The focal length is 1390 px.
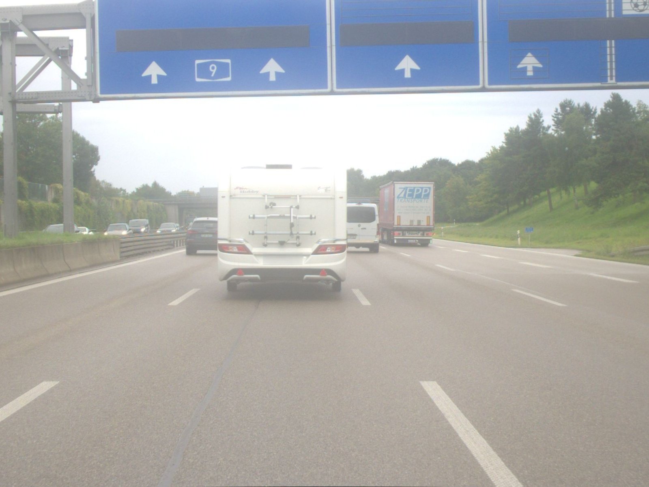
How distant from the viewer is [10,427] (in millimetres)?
10261

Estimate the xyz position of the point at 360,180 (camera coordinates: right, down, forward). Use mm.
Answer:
(653, -1129, 25017)

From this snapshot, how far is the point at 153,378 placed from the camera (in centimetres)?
1339

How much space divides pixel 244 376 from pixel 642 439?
15.7 ft

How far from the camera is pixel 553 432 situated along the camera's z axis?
1015 centimetres

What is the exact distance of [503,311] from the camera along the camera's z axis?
23364 mm

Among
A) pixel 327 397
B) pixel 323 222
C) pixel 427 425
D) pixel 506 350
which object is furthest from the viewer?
pixel 323 222

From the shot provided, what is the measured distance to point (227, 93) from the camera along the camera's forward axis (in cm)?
4109

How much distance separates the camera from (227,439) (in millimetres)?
9736

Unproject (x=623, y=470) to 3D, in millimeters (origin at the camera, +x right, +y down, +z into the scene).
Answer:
(1827, 1376, 8503)

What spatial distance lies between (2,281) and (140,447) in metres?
21.0

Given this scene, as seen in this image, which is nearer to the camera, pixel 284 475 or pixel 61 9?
pixel 284 475

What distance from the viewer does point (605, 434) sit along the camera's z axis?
1006cm

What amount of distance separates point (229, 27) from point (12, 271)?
1284 cm

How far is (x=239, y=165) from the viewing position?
82.7 feet

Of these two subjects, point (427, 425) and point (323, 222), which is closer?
point (427, 425)

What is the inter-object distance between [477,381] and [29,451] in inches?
213

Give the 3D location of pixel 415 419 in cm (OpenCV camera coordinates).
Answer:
(69, 134, 1061)

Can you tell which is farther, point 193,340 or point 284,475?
point 193,340

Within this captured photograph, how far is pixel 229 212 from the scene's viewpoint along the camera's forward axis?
81.7ft

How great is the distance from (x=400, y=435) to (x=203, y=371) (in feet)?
15.2

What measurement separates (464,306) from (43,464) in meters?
16.4

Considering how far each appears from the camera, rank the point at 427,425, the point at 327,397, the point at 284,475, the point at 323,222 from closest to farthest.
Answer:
the point at 284,475, the point at 427,425, the point at 327,397, the point at 323,222
